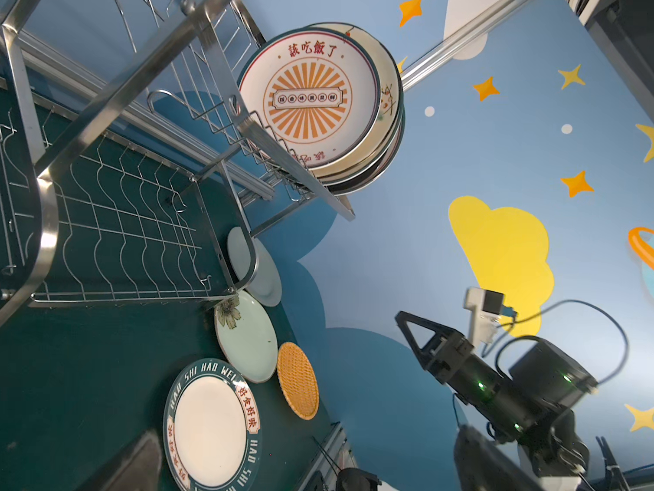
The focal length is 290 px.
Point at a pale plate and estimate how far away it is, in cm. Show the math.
Position in the image: (309, 82)
Edges: (272, 40), (360, 142)
Size in pixels = sqrt((360 - 272)^2 + (142 - 40)^2) = 135 px
True size ≈ 16.9 cm
Depth = focal length * true size / size in pixels = 290 * 16.9 / 135 = 36.3 cm
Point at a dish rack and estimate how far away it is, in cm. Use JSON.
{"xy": [98, 203], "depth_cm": 43.5}
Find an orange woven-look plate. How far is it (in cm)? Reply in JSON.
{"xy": [297, 379], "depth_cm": 72.6}
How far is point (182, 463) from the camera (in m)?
0.383
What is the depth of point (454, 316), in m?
0.754
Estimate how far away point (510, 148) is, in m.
0.707
